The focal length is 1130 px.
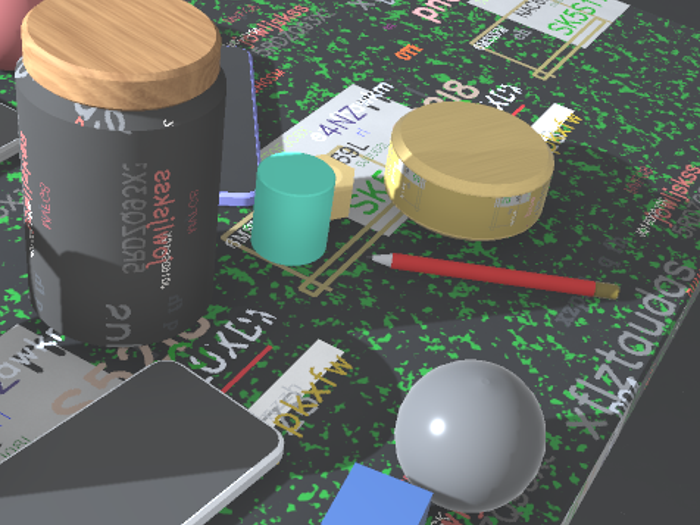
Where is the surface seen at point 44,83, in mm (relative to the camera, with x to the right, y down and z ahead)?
(-106, -63, 405)

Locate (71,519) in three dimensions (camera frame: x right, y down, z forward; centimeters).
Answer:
(-9.5, 8.8, 39.6)

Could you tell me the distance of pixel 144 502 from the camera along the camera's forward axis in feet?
1.330

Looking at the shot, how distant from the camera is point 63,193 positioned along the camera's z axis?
0.424 meters

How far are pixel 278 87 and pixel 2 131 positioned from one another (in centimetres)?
16.0

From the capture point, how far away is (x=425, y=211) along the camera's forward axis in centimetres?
55.9

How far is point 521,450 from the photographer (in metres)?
0.398

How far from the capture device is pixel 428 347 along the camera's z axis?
19.67 inches

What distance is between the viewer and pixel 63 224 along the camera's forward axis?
43.3 centimetres

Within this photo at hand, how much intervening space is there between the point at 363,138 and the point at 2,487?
0.298 metres

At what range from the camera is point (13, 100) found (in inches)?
24.08

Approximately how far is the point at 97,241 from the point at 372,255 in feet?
0.507

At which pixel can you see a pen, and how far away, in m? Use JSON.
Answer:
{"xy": [497, 275], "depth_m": 0.537}

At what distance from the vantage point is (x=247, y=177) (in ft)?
1.870

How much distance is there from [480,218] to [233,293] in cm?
12.8

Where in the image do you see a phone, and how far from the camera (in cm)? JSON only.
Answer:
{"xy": [63, 524], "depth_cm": 39.4}
